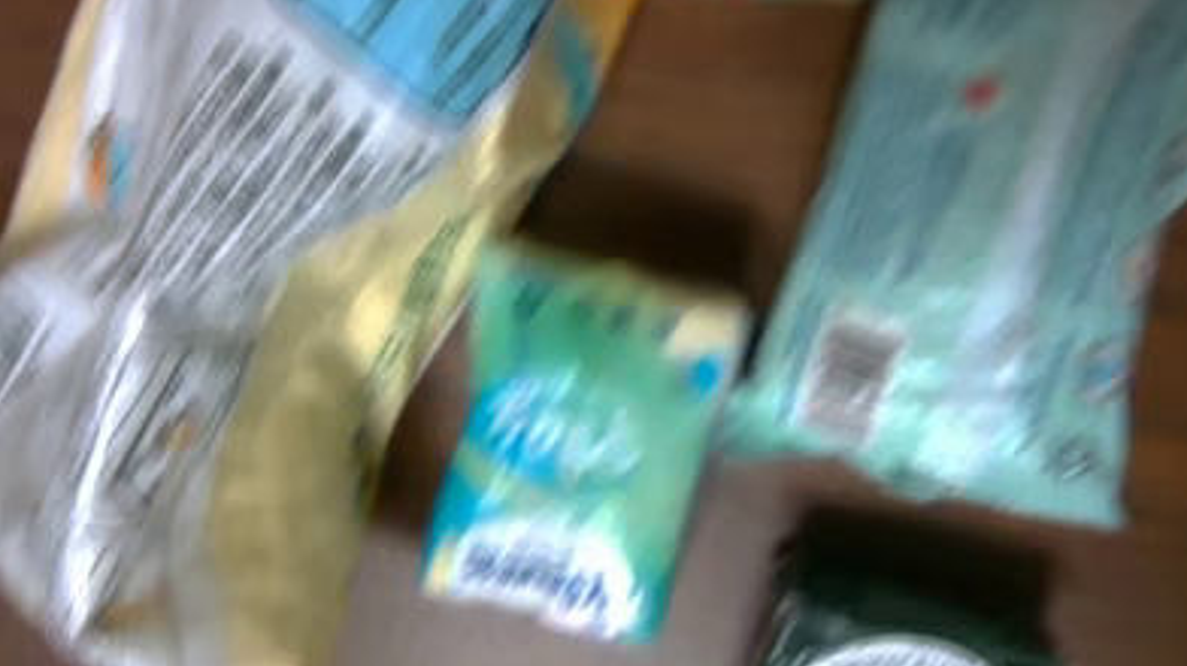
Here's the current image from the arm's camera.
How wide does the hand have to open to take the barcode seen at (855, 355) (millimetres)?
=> Approx. 15 mm
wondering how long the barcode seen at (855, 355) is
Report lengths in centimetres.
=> Approx. 2 cm
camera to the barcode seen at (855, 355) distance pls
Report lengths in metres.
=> Approx. 0.18 m
